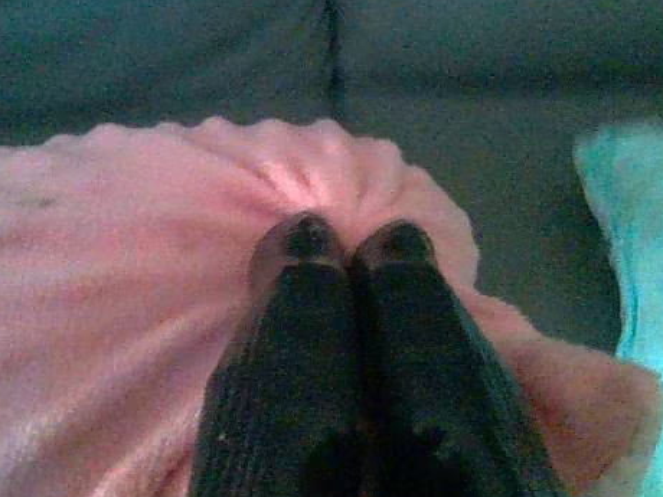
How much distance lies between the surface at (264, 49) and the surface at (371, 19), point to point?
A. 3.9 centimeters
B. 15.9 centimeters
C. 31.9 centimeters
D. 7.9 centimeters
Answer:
D
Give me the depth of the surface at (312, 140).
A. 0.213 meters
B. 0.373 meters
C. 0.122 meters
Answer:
C
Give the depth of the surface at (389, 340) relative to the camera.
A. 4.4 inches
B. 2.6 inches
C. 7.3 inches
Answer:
B
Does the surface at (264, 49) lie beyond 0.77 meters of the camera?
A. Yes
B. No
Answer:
B
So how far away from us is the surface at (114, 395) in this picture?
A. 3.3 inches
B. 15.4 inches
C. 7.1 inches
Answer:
A
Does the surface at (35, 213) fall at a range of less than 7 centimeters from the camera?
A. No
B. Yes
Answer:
A
